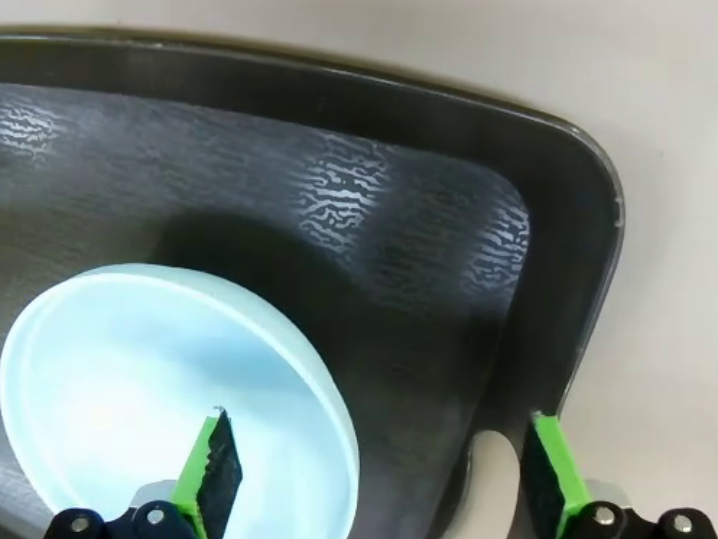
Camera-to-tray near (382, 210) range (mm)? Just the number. 161
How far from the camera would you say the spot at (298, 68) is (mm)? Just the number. 131
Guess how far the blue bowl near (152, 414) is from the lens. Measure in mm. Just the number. 151
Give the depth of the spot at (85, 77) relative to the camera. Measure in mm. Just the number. 151
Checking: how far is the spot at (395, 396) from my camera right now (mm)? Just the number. 179
